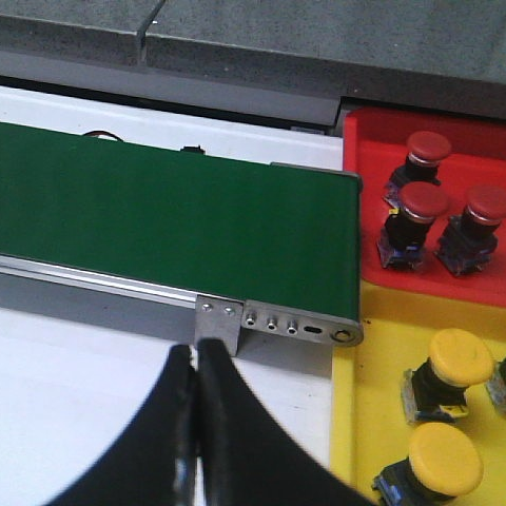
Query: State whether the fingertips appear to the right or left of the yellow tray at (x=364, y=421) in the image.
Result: Left.
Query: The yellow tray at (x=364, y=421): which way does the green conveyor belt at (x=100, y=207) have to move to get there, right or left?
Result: Right.
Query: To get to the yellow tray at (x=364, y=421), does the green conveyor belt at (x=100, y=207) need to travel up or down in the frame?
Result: Down.
